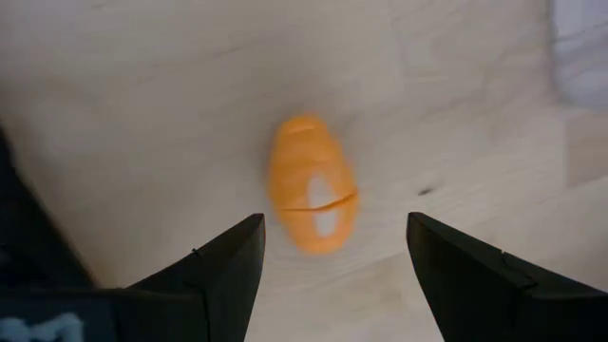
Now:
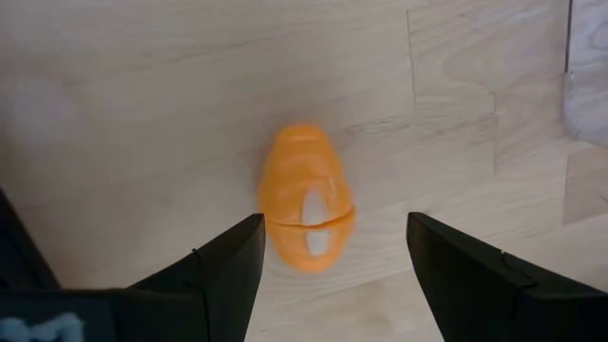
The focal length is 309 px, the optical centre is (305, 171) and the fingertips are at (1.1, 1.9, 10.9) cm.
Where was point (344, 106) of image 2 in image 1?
[340, 94]
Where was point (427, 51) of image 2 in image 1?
[414, 35]
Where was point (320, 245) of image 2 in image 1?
[328, 226]
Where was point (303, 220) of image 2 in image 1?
[309, 204]
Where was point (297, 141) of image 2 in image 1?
[296, 131]
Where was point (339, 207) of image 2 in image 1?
[343, 188]
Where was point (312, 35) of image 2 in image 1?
[303, 31]
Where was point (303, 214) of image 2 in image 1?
[308, 198]
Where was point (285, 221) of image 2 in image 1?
[292, 206]
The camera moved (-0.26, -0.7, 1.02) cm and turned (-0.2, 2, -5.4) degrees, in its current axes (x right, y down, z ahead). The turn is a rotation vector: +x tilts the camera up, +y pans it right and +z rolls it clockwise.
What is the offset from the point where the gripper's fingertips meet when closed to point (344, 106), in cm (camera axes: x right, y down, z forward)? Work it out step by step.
Match in image 1: (340, 94)
Lens distortion: small
Without the rotation = (340, 94) rotated by (0.2, -2, 5.4) degrees = (336, 96)
Disparity in y = 96 − 106 = -10 px
Pixels from centre = 96 − 171 = -75 px
Depth = (focal length × move down − pixels from centre × move ahead) ÷ disparity = (309 × (-0.7) − (-75) × 1.02) ÷ (-10) = (-216.3 − (-76.5)) ÷ (-10) = -139.8 ÷ (-10) = 14.0 cm
Right of the camera = (x − centre x) × depth ÷ focal length = (344 − 305) × 14.0 ÷ 309 = 1.8 cm
Down from the camera = (y − centre y) × depth ÷ focal length = (106 − 171) × 14.0 ÷ 309 = -2.9 cm
Offset = (right, down, depth) − fingertips = (1.8, -2.9, 14.0) − (1.1, 1.9, 10.9) = (0.7, -4.8, 3.1) cm
Between the fingers? no
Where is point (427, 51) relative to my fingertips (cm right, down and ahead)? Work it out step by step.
Match in image 1: (414, 35)
Lens distortion: small
Without the rotation = (414, 35) rotated by (0.2, -2, 5.4) degrees = (414, 46)
Disparity in x = 414 − 427 = -13 px
Pixels from centre = 414 − 305 = 109 px
Depth = (focal length × move right − pixels from centre × move ahead) ÷ disparity = (309 × (-0.26) − 109 × 1.02) ÷ (-13) = (-80.34 − 111.18) ÷ (-13) = -191.52 ÷ (-13) = 14.7 cm
Right of the camera = (x − centre x) × depth ÷ focal length = (427 − 305) × 14.7 ÷ 309 = 5.8 cm
Down from the camera = (y − centre y) × depth ÷ focal length = (51 − 171) × 14.7 ÷ 309 = -5.7 cm
Offset = (right, down, depth) − fingertips = (5.8, -5.7, 14.7) − (1.1, 1.9, 10.9) = (4.7, -7.6, 3.8) cm
Between the fingers? no
